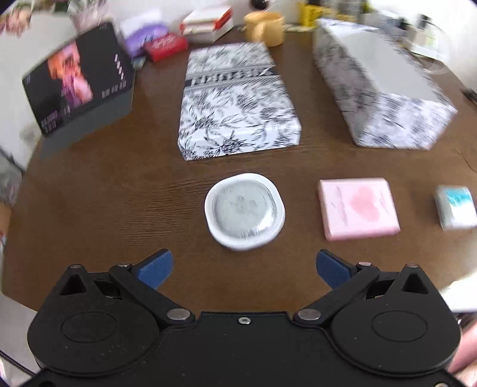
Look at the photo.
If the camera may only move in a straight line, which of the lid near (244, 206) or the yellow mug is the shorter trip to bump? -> The lid
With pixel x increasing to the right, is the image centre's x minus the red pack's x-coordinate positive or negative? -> Positive
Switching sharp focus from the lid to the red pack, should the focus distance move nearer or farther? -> Farther
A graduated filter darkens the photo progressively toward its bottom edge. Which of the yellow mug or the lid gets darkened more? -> The lid
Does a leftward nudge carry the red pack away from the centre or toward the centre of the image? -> Away from the centre
